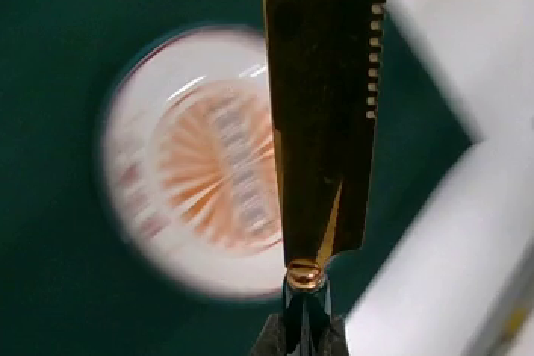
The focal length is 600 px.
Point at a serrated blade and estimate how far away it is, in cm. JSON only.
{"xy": [322, 61], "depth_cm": 10.1}
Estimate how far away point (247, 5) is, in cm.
45.5
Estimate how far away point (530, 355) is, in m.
0.610
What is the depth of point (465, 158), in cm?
59.0
